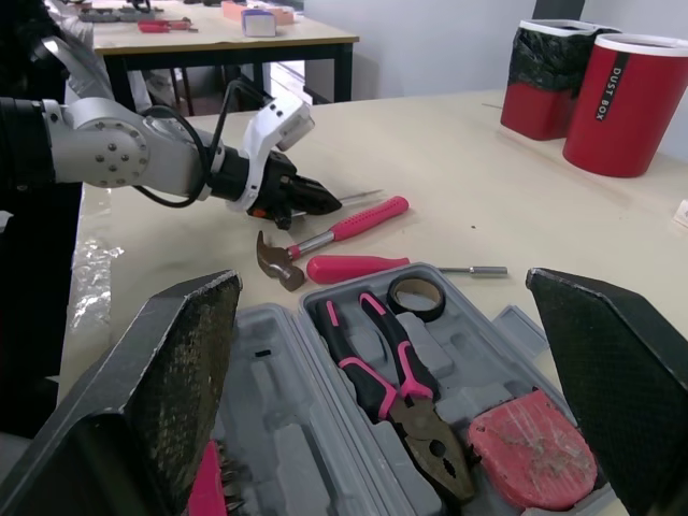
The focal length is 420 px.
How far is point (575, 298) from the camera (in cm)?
8.1
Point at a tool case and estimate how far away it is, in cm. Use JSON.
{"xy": [314, 456], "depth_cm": 22.1}
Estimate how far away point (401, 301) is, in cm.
31.6
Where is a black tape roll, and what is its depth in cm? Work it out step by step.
Position in the image: (406, 285)
Edge pixels: (388, 290), (445, 305)
Span in the image = sqrt((445 - 388)**2 + (305 - 290)**2) = 59 px
Real span ~ 4.4 cm
Distance = focal length * real span / span in the image = 420 * 4.4 / 59 = 31.3 cm
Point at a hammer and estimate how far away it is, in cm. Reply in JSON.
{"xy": [275, 260], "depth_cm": 36.0}
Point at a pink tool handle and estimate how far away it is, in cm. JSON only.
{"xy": [363, 220], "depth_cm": 41.0}
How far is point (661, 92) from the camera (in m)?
0.456
